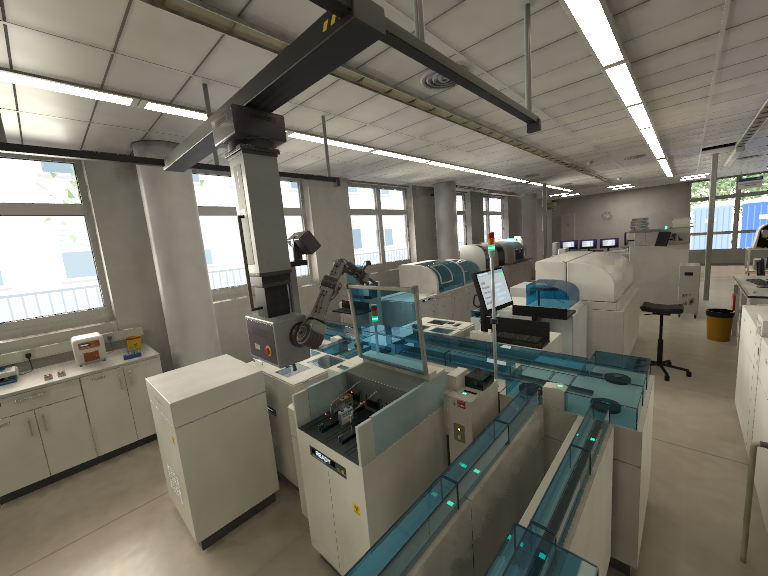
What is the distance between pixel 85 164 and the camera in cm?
329.3

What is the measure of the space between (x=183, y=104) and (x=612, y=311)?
4733mm

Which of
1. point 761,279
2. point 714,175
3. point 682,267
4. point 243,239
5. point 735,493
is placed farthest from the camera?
point 714,175

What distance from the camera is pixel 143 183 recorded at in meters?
3.238

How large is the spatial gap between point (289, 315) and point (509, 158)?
5.134 meters

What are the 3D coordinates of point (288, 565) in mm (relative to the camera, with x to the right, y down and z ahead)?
(-561, 1629, 1888)

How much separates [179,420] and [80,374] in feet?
5.699

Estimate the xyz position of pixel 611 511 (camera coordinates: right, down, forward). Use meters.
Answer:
(1.168, 1.148, 1.651)

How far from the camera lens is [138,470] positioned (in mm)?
2858

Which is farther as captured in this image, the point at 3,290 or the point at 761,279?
the point at 3,290

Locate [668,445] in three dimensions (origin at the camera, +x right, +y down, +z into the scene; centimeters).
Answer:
(231.3, 128.0, 261.4)

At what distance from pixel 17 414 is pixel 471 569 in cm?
352.5

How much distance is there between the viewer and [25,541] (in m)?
2.209

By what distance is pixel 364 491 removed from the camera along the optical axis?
4.738 ft

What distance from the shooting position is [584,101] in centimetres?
310.8

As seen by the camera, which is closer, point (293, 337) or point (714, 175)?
point (293, 337)

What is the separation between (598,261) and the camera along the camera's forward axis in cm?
412.0

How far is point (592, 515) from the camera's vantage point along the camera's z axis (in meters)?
1.260

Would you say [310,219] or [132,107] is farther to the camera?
[310,219]

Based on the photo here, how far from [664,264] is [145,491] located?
27.942 ft

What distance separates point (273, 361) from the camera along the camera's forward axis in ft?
4.606

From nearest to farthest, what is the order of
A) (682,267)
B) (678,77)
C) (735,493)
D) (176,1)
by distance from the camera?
1. (176,1)
2. (735,493)
3. (678,77)
4. (682,267)

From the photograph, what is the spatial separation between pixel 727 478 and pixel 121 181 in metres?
5.954
